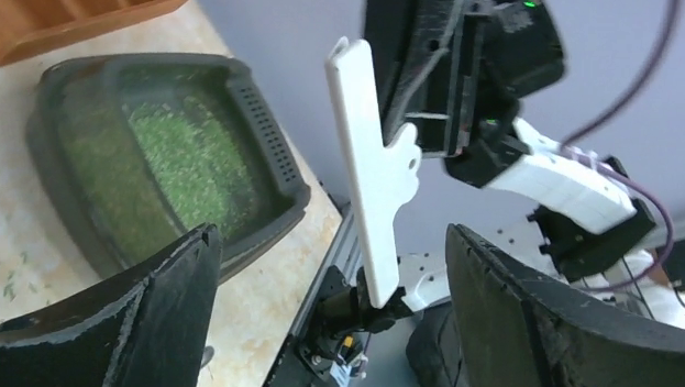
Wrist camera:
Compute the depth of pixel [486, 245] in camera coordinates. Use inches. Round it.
Looks like 5in.
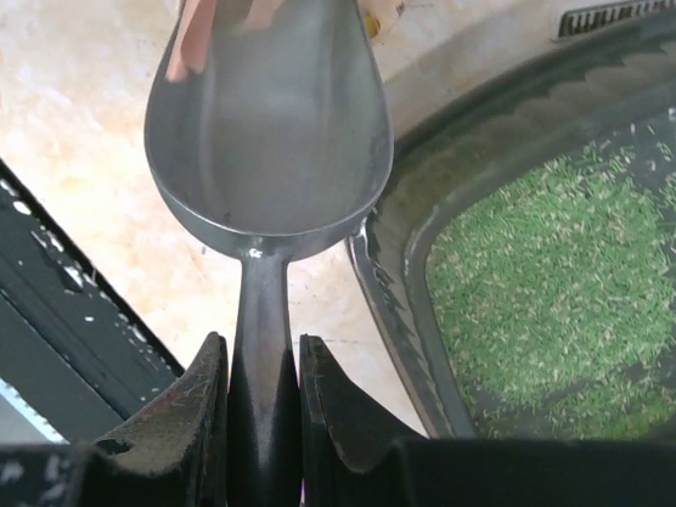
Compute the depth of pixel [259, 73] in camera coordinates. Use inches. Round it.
Looks like 7in.
